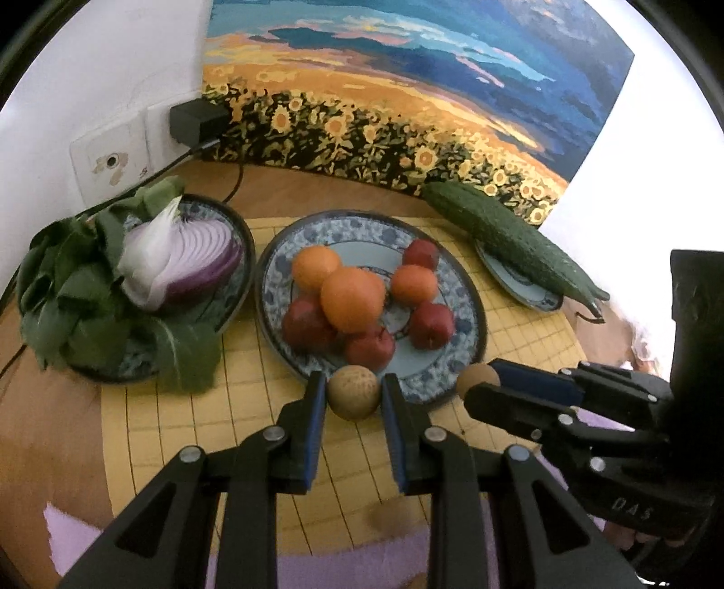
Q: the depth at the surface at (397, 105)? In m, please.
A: around 0.234 meters
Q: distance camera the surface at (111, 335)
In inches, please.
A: around 3.8 inches
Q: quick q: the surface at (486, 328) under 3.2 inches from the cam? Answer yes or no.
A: no
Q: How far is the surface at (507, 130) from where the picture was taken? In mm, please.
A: around 237 millimeters
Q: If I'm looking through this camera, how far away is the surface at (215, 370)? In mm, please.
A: around 152 millimeters
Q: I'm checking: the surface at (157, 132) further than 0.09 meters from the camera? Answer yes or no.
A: yes
